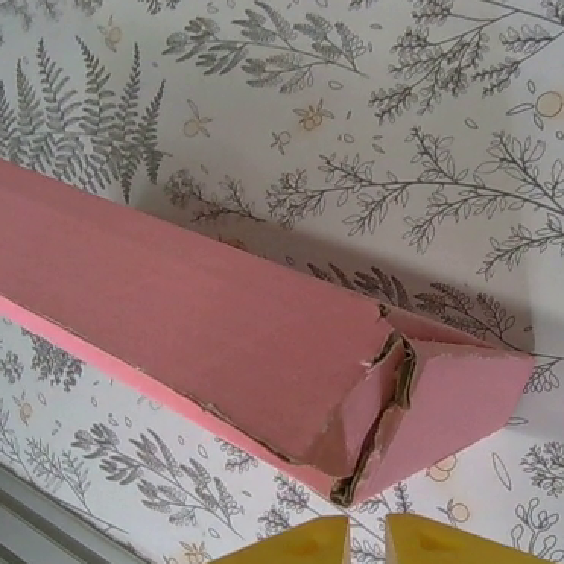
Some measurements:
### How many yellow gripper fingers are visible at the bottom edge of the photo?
Two yellow gripper fingers are visible.

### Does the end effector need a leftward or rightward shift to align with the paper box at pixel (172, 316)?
left

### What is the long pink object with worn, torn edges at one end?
It appears to be a pink cardboard box.

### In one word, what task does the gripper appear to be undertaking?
Grasping

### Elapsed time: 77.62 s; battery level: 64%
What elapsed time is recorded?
77.62 s

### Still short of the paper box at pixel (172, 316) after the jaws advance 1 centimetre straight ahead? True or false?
true

